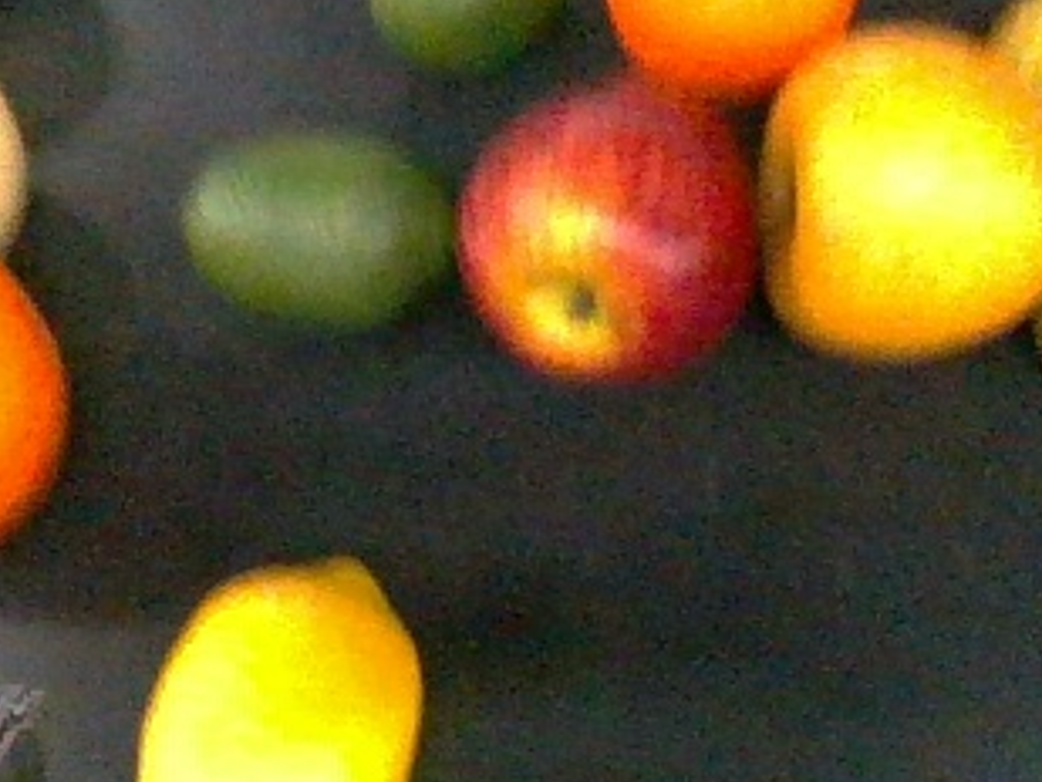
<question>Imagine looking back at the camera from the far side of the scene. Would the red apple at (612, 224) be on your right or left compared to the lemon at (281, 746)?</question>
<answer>left</answer>
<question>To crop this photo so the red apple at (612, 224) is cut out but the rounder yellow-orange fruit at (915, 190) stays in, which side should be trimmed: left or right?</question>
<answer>left</answer>
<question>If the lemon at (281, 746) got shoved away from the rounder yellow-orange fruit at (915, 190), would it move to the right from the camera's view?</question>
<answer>no</answer>
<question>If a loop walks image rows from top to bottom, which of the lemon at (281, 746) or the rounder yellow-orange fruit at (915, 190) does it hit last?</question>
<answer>the lemon</answer>
